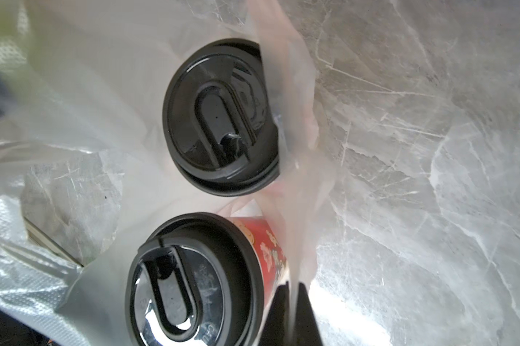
<question>lateral offset of the black lid located at (221, 133) from the gripper fingers?
a: left: 35 mm
b: right: 35 mm</question>
<answer>a</answer>
<question>How far does the TCP still need to travel forward to reach the level of the black lid located at (221, 133)?
a: 62 mm
b: 32 mm</question>
<answer>a</answer>
